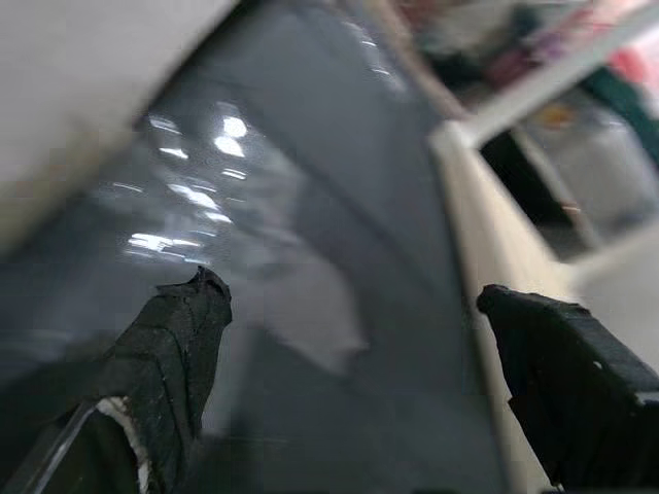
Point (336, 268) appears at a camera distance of 21 centimetres.
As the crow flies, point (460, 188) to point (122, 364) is 48 centimetres.
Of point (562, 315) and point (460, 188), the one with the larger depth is point (460, 188).
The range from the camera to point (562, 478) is 7 centimetres.
